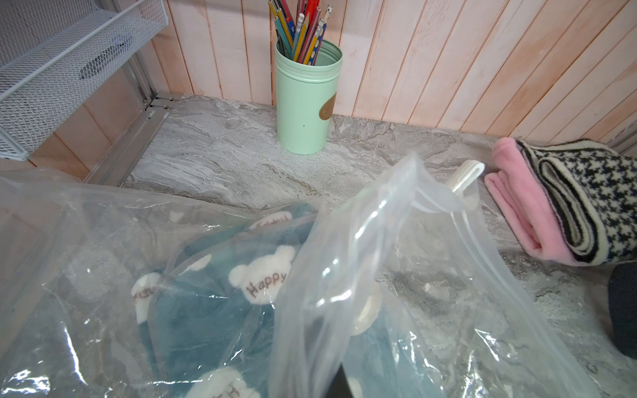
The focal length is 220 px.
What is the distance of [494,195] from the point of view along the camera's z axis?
0.416 meters

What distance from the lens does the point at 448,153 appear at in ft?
1.557

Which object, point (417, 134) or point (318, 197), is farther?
point (417, 134)

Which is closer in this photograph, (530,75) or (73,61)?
(73,61)

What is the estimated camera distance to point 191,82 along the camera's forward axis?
1.613 ft

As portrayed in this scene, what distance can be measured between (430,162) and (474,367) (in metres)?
0.325

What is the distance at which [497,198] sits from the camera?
410 mm

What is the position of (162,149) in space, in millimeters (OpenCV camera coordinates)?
(-269, -92, 401)

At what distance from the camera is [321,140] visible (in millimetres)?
419

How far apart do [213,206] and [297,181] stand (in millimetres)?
138

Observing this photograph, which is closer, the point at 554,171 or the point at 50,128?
the point at 50,128

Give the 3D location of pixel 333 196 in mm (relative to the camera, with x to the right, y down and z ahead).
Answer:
(35, -10, 376)

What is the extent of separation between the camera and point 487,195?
1.381ft

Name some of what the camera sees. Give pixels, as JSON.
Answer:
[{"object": "vacuum bag", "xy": [344, 269]}]

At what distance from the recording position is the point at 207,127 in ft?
1.453

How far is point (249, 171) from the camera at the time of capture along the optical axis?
0.389 metres

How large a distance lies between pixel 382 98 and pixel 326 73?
23.3cm

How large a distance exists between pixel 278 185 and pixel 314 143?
0.101m
